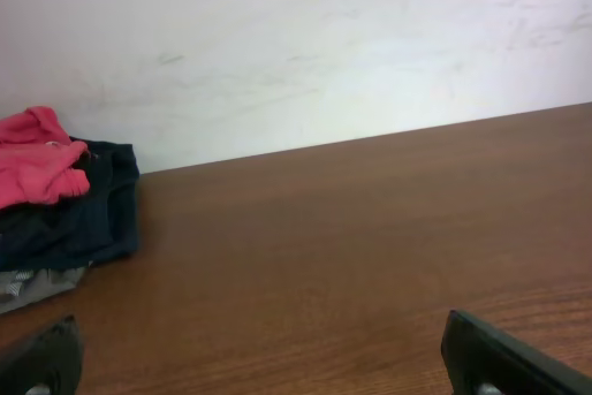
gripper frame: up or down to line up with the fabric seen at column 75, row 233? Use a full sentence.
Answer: In the tool frame, the vertical direction toward the fabric seen at column 75, row 233 is down.
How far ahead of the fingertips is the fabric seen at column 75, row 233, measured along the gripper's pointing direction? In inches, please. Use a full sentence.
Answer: The remaining forward travel before the fingers are even with the fabric seen at column 75, row 233 is 9.8in.
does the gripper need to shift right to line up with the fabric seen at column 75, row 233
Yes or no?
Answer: No.
